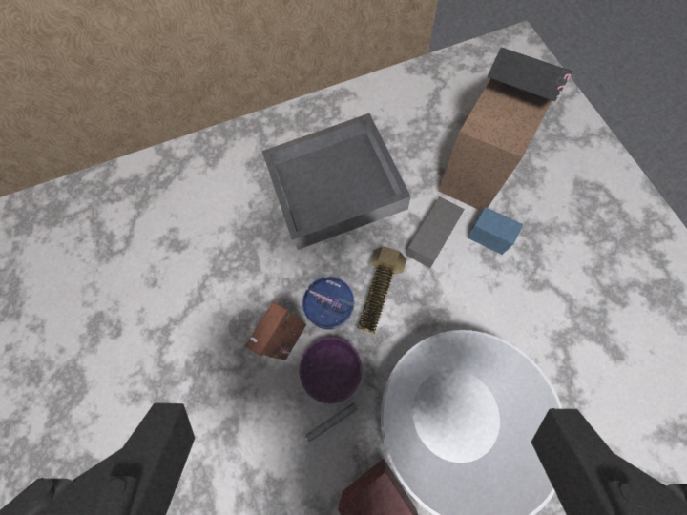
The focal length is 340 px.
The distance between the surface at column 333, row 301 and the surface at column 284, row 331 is 3 inches.
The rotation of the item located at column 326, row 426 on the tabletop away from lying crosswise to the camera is 32°.
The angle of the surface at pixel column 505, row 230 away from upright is 90°.
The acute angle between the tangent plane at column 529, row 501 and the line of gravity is 26°.
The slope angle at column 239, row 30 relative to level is 90°.
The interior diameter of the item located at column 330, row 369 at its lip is 2 inches.
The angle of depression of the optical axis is 71°.
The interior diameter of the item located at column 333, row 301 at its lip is 2 inches.
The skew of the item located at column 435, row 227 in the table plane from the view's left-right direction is 58°.
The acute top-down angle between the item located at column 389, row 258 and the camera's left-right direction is 71°.
